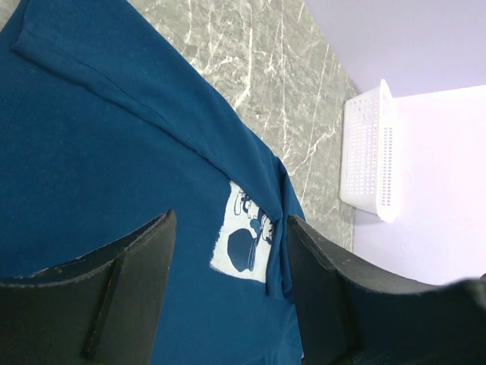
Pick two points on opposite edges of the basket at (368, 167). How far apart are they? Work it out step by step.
Real size ≈ 30.4 cm
Opposite edges: (367, 92), (368, 211)
Apparent size = √((368 - 367)² + (211 - 92)²) = 119 px
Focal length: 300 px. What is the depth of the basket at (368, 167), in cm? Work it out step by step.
Depth = focal length × real size / apparent size = 300 × 30.4 / 119 = 76.6 cm
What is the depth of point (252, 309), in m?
0.425
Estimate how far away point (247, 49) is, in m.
0.427
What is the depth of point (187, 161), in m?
0.324
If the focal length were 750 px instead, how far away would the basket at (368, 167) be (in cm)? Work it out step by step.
Depth = focal length × real size / apparent size = 750 × 30.4 / 119 = 191.6 cm
